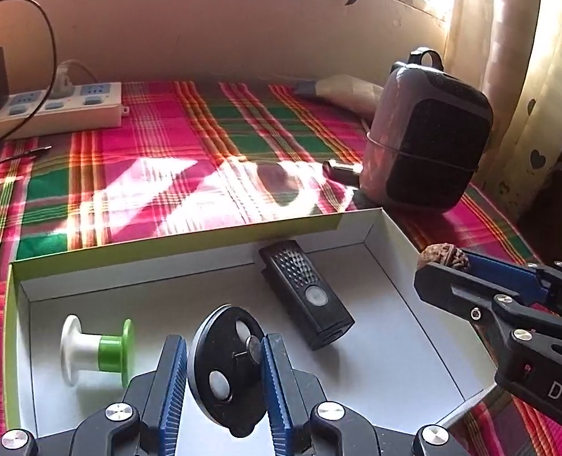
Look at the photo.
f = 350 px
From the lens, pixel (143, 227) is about 224 mm away.
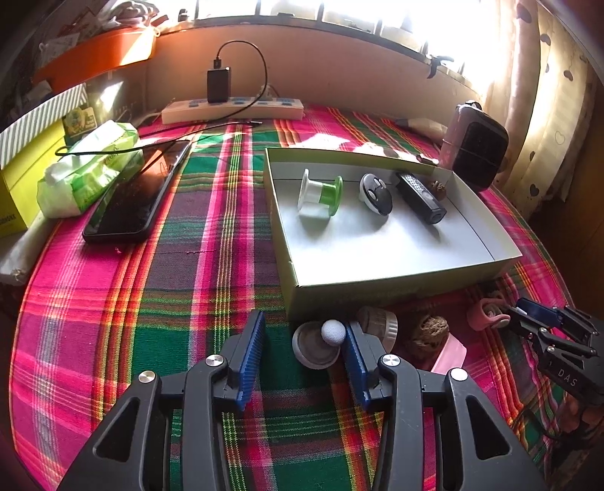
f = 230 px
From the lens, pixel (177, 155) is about 217 mm away.
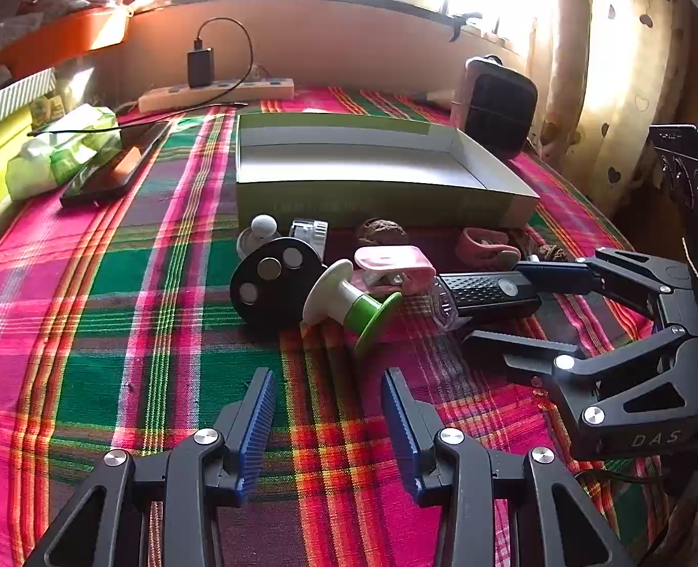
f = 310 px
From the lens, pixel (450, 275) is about 153 mm away.
